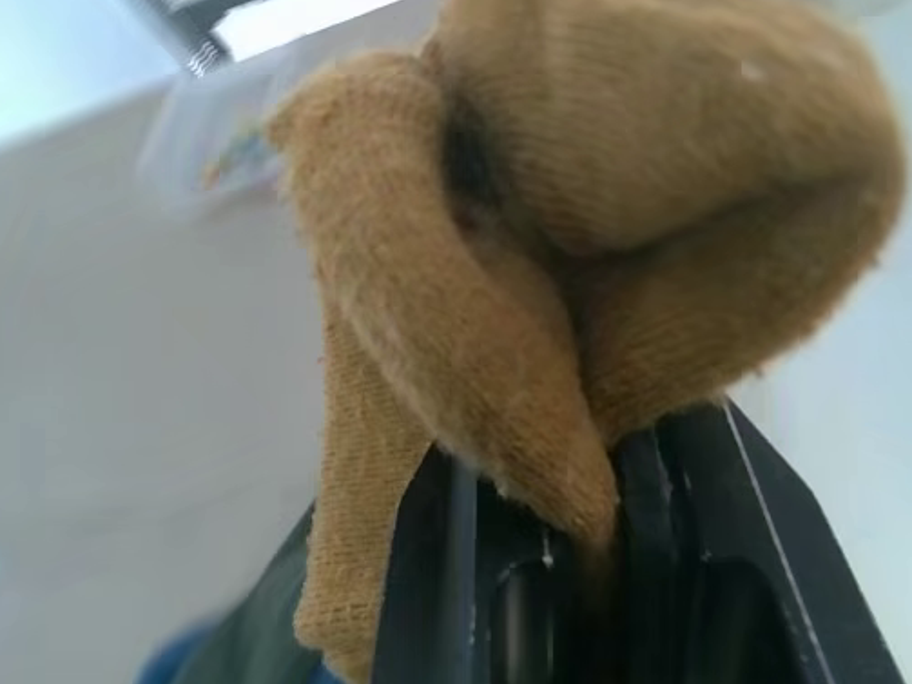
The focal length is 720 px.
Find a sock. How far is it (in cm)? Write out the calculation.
Location: (601, 224)
Opposite edges: (303, 82), (661, 416)
Size in pixels = √((661 − 303)² + (416 − 82)²) = 490 px
Physical size ≈ 4.7 cm
Depth = focal length × physical size ÷ size in pixels = 720 × 4.7 ÷ 490 = 6.9 cm
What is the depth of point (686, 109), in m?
0.057
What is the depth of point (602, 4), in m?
0.063
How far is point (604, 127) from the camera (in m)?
0.061
